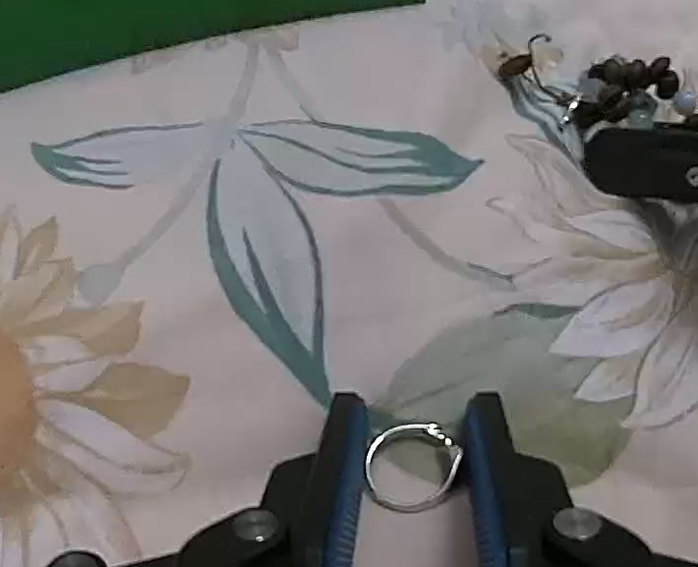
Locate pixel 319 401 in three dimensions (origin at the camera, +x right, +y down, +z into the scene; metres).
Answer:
(-0.006, 0.023, 0.119)

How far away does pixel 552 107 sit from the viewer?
0.166 meters

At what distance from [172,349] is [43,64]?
114mm

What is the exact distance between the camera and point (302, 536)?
0.082 meters

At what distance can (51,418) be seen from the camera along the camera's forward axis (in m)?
0.115

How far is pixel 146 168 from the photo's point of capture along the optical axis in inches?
5.92

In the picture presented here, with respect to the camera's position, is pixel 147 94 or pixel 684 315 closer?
pixel 684 315

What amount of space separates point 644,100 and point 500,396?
10.6cm

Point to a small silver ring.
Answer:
[412, 465]

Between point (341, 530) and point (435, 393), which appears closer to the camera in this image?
point (341, 530)

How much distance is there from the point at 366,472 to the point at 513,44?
0.470 ft

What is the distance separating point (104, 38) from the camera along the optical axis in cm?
17.1

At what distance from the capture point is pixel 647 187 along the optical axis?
138 millimetres

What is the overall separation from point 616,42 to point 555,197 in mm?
84

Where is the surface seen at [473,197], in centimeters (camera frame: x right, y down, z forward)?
(3.1, -2.1, 14.6)

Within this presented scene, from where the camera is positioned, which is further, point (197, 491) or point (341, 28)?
point (341, 28)

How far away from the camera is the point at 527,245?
0.457 feet

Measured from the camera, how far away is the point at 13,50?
6.39 inches
